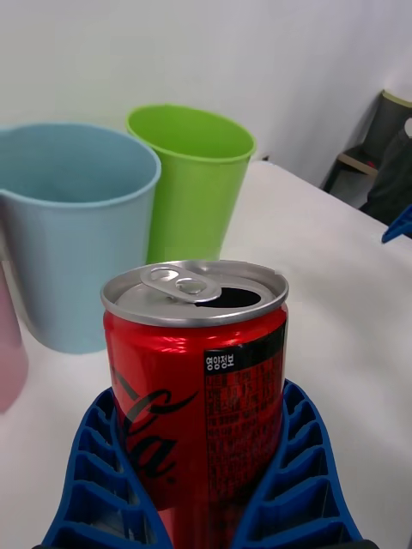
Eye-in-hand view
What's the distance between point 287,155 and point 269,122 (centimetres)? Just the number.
19.7
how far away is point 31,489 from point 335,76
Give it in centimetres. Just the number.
113.8
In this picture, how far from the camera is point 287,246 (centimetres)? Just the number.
66.4
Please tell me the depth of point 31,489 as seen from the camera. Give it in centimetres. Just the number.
31.0
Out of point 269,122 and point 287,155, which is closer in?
point 269,122
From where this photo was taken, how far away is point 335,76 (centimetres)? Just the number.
95.7
